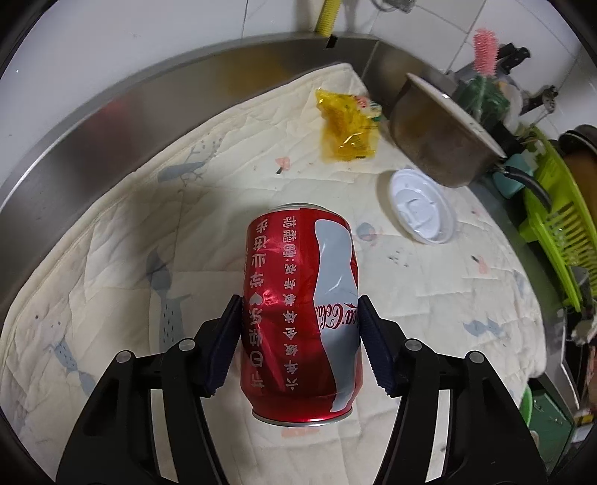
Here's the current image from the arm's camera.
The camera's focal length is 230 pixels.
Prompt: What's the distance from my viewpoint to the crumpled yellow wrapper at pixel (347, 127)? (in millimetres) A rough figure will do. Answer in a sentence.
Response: Seen from the camera, the crumpled yellow wrapper at pixel (347, 127) lies at a depth of 218 mm.

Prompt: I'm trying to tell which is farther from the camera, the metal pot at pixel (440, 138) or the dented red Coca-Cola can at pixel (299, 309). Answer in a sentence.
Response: Of the metal pot at pixel (440, 138) and the dented red Coca-Cola can at pixel (299, 309), the one sitting further away is the metal pot.

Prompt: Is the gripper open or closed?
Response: The gripper is partly open, with its fingers on either side of a can.

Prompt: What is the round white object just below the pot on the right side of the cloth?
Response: A plastic lid

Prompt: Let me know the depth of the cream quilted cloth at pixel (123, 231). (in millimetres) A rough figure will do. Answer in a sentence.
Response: As far as I can tell, the cream quilted cloth at pixel (123, 231) is 131 mm from the camera.

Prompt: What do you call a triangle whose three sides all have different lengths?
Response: A scalene triangle

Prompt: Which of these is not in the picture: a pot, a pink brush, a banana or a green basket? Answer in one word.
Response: Banana

